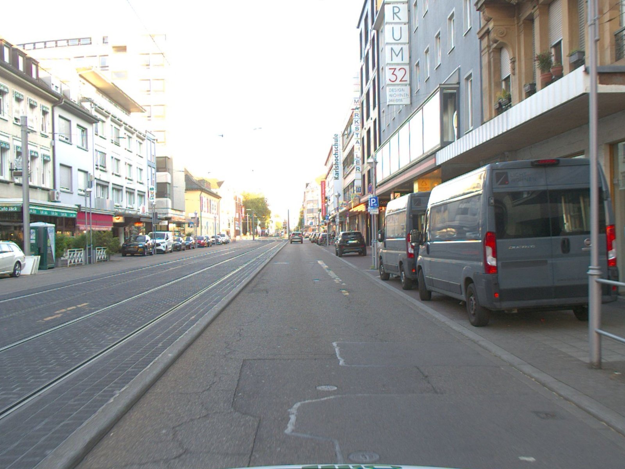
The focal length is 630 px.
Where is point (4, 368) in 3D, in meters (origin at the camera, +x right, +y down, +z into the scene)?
(-3.38, 1.40, 6.95)

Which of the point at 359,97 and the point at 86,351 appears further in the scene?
the point at 359,97

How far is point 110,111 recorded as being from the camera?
2211 inches

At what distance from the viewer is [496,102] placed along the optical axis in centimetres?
2102

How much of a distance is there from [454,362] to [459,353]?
58 centimetres

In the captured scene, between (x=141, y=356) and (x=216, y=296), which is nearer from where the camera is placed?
(x=141, y=356)

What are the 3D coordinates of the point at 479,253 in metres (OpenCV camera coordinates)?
(2.59, 0.27, 9.74)

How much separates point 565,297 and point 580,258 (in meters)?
0.59

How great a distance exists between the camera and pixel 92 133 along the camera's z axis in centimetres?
5091

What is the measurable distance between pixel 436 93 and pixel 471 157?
21.3ft

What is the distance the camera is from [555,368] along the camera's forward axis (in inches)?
274

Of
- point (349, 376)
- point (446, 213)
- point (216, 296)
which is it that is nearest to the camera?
point (349, 376)

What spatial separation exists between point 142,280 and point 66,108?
94.0 feet

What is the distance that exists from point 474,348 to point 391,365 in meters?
1.57

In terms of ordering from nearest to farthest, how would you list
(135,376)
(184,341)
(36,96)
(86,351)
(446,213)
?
(135,376), (86,351), (184,341), (446,213), (36,96)

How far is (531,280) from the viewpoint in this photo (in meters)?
9.34

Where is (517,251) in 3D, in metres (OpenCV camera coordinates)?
(3.06, 0.24, 9.39)

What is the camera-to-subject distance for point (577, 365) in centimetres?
712

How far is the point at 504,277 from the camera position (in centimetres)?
931

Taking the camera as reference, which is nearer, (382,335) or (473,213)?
(382,335)

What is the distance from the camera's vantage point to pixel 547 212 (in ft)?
30.8

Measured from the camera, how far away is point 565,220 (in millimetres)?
9426

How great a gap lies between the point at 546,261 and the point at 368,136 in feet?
157
